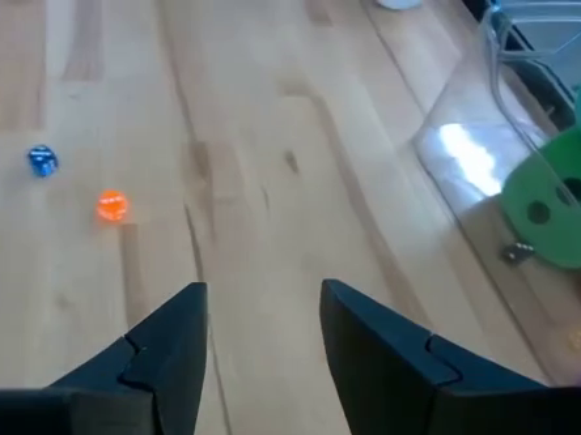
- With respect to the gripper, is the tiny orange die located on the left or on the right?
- Left.
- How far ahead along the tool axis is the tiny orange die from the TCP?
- Around 15.2 cm.
